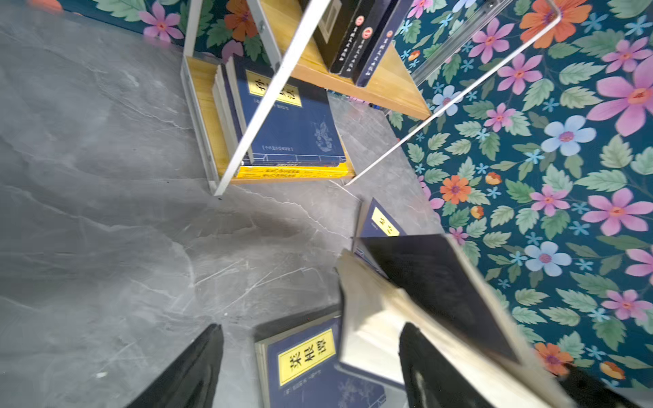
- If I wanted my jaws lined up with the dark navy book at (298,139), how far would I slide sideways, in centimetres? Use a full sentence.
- To line the gripper up with the dark navy book at (298,139), it needs to move 1.9 centimetres to the left.
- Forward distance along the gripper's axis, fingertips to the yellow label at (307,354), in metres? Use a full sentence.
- Ignoring sideways offset, the yellow label at (307,354) is ahead of the fingertips along the approach axis by 0.118 metres.
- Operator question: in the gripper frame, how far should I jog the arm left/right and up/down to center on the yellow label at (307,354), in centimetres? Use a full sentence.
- The in-plane displacement from the gripper axis to the yellow label at (307,354) amounts to 0.5 centimetres to the left and 20.0 centimetres down.
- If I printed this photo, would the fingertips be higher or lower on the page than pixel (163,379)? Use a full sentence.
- In the photo, the fingertips appear higher than pixel (163,379).
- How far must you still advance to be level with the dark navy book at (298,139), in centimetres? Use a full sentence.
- The axial distance from the jaws to the dark navy book at (298,139) is 27.6 centimetres.
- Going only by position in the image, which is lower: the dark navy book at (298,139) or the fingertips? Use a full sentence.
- In the image, the fingertips appear lower than the dark navy book at (298,139).
